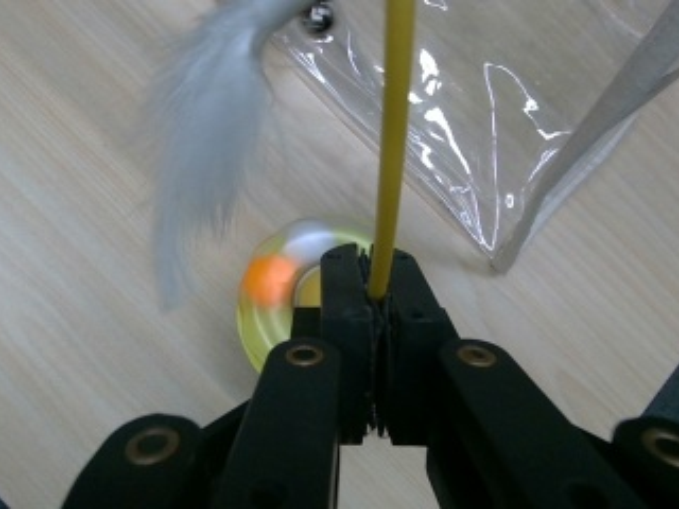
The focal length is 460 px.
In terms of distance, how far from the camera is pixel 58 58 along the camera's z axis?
9.95 inches

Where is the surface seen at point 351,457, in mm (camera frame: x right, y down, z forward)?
(6, 110, 251)

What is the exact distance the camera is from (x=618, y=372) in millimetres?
287

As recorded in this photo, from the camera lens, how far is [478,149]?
288 mm

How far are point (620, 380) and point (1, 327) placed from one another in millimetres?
353

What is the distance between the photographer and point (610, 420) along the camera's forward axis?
282mm

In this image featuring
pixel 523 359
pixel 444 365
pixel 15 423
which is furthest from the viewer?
pixel 523 359

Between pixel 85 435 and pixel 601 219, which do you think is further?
pixel 601 219

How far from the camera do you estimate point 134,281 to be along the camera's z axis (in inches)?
9.64

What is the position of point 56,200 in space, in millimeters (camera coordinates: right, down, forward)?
(-153, -29, 243)

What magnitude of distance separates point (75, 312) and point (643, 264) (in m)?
0.34

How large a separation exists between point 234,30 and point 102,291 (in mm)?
169

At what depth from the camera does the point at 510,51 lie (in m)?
0.30

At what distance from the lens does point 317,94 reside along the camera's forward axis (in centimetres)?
27.6

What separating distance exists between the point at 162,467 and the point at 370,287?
0.05 m

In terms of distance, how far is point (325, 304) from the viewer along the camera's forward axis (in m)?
0.09

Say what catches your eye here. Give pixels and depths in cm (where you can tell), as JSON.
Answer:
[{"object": "thin yellow stick", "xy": [393, 128]}, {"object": "white feather", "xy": [198, 136], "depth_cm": 26.1}]

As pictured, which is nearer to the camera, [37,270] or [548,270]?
[37,270]
